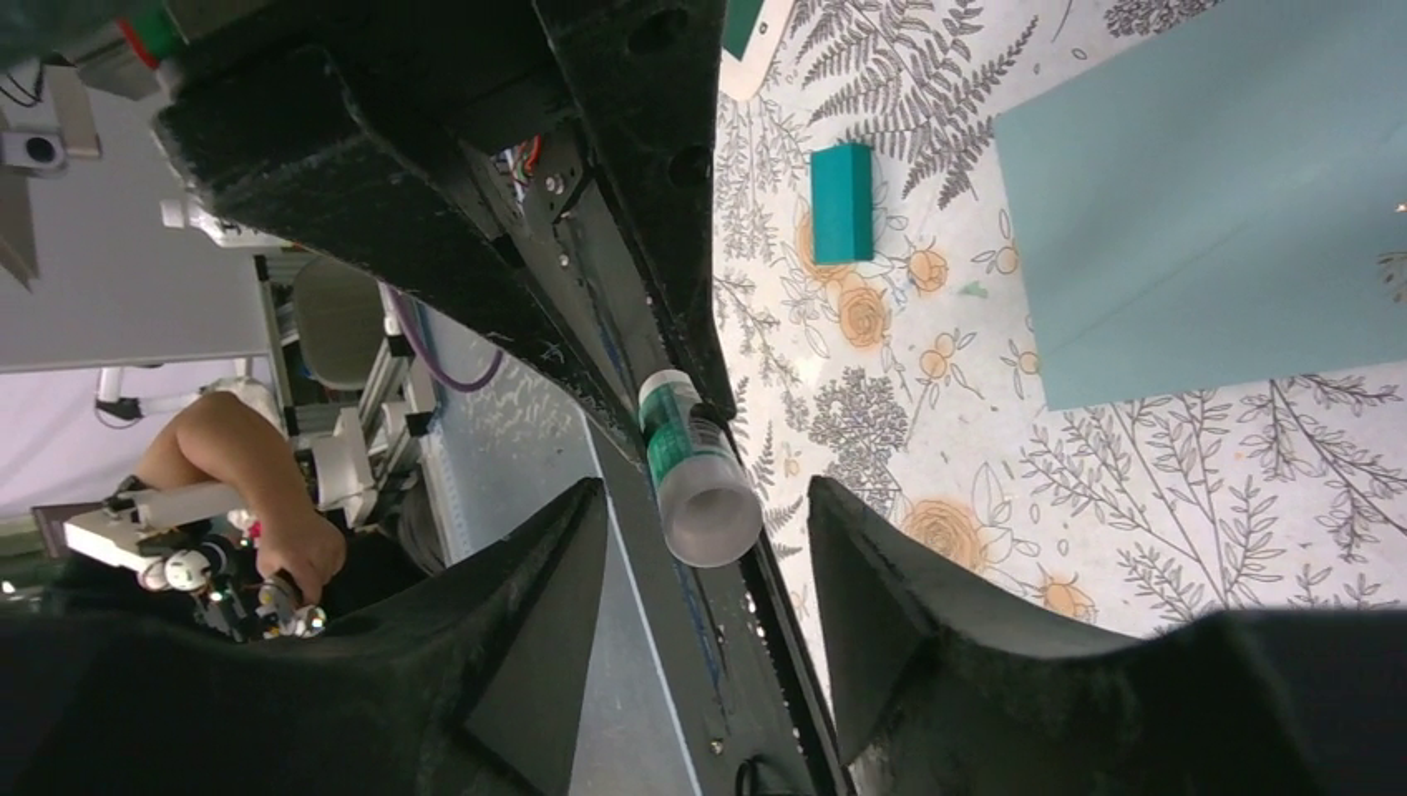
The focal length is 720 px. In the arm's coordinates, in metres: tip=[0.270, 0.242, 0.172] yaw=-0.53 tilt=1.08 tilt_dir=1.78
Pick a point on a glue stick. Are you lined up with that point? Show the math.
Glue stick: at (710, 509)
Going straight down, the gripper lands at: (706, 494)
Error right in the picture ≈ 0.009 m
Error up in the picture ≈ 0.001 m
Picture right, in the arm's axes = (cos(yaw), sin(yaw)) = (cos(-0.53), sin(-0.53)) = (0.863, -0.506)
Picture up, in the arm's axes = (-sin(yaw), cos(yaw)) = (0.506, 0.863)
Move = error right × picture right + error up × picture up = 0.009 × (0.863, -0.506) + 0.001 × (0.506, 0.863) = (0.008, -0.004) m
Target = tip + move = (0.270, 0.242) + (0.008, -0.004) = (0.278, 0.238) m
Length of the move = √(0.008² + (-0.004)²) = 0.009 m
Lined up (within 0.02 m)? 0.009 < 0.02, so yes
